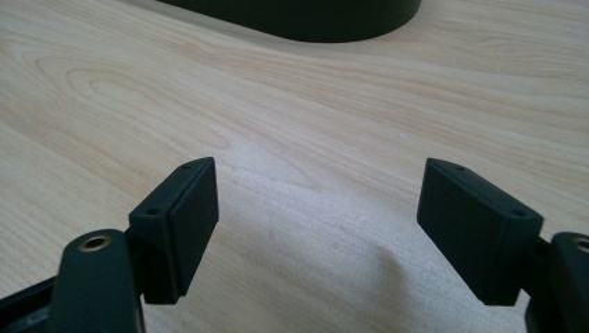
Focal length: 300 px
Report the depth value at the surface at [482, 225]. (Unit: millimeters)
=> approx. 72mm
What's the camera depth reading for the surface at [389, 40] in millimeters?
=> approx. 200mm
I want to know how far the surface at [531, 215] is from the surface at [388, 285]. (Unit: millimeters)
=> approx. 58mm
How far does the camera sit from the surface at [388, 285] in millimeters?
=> approx. 109mm
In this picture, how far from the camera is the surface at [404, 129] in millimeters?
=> approx. 153mm
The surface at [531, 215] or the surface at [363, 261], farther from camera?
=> the surface at [363, 261]
